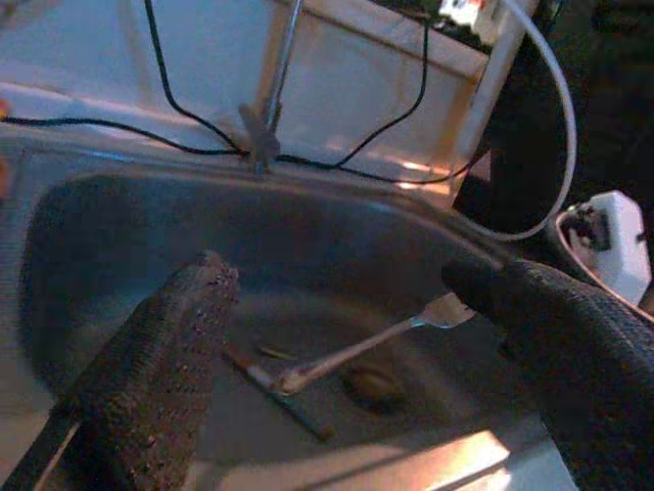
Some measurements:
distance the drain at pixel (374, 385) and the surface at (325, 355)
Use inches. Number only.
Answer: 2.8
distance camera the drain at pixel (374, 385)
Use inches. Number only.
Answer: 20.2
Find the distance between the surface at (607, 34) and the camera. Use inches. Number only.
Answer: 18.4
Compare the surface at (156, 202) with the surface at (162, 378): which one is closer to the camera?
Answer: surface at (162, 378)
Where along the depth axis is the surface at (349, 295), counting from the camera? Use inches. Number only.
Answer: 23.8
Range to the surface at (114, 199)? Use inches. Number only.
Answer: 15.5
how far away is the surface at (325, 355) from the camera in this shot
Use inches. Number only.
Answer: 21.0
Can you tell how far the surface at (342, 209) is from the camera? Use inches. Number only.
Answer: 21.8
